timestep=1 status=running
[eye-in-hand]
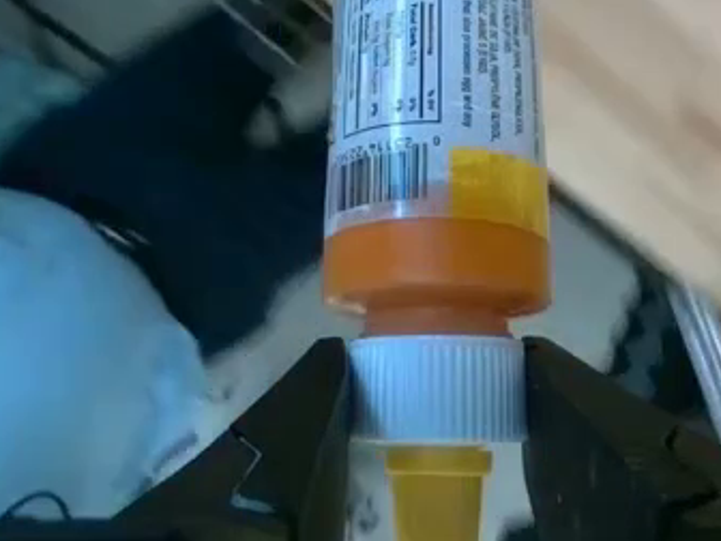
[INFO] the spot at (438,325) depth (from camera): 9.7 centimeters
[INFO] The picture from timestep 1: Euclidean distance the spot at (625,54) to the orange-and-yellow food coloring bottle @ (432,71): 30.6 centimeters
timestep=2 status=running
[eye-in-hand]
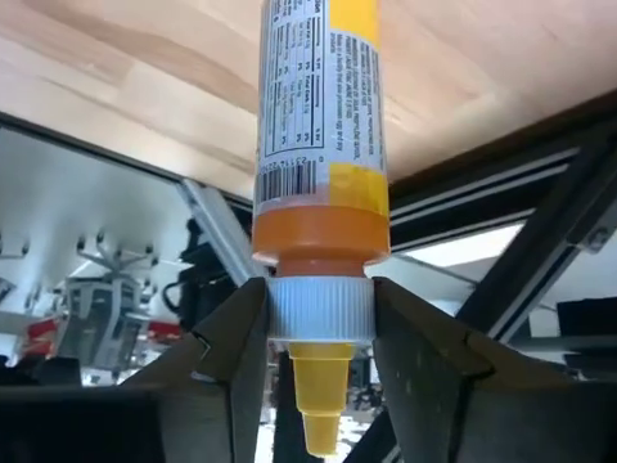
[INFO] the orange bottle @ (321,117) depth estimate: 10.3 centimeters
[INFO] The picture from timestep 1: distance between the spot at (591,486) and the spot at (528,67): 6.2 centimeters
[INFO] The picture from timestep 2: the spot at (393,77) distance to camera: 18.8 centimeters
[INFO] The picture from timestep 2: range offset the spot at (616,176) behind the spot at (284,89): 7.2 centimeters
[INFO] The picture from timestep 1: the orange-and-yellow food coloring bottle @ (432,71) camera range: 10.1 centimeters
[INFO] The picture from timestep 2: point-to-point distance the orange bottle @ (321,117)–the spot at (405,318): 5.1 centimeters
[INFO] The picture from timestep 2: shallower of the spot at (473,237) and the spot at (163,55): the spot at (163,55)
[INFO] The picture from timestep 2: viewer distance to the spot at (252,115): 22.1 centimeters
